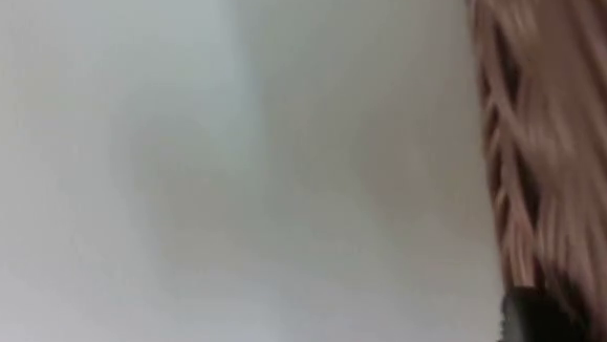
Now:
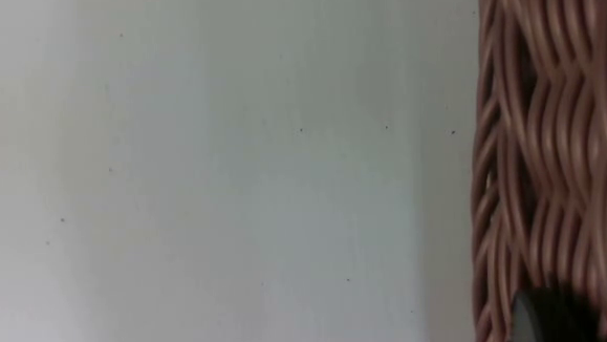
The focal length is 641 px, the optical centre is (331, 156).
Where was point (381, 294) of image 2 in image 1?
out of view
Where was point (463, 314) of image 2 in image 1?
out of view
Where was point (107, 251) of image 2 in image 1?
out of view
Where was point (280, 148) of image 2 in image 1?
out of view
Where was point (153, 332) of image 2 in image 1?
out of view
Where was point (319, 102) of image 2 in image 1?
out of view
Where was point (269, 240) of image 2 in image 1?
out of view
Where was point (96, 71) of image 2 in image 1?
out of view
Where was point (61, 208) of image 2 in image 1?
out of view
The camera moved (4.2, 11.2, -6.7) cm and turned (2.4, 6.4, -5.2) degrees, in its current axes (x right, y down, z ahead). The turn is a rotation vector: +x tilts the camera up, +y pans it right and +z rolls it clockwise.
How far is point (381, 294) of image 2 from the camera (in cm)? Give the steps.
In image 1: out of view, so can't triangulate
Estimated depth ≈ 25.3 cm
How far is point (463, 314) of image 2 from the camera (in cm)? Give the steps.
In image 1: out of view, so can't triangulate
Estimated depth ≈ 26.8 cm
